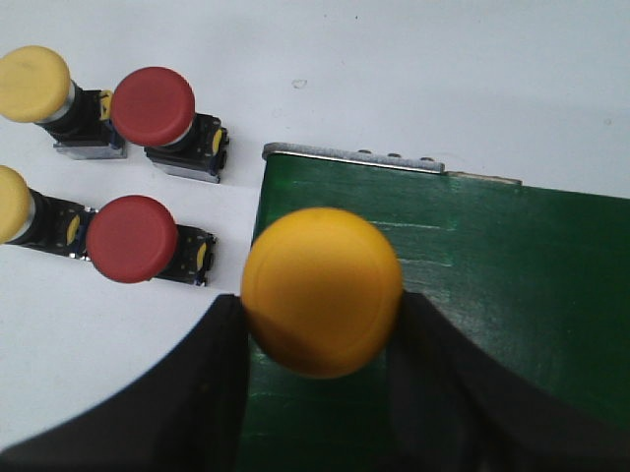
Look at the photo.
Along the viewing direction, how far away is the red button seen at [132, 233]? (in cm) Roughly is fine.
=> In camera coordinates, the red button seen at [132, 233] has a depth of 20 cm.
The red button seen at [132, 233]: how wide? (in cm) Roughly is fine.
=> To fit around the red button seen at [132, 233], the fingers should spread 4 cm.
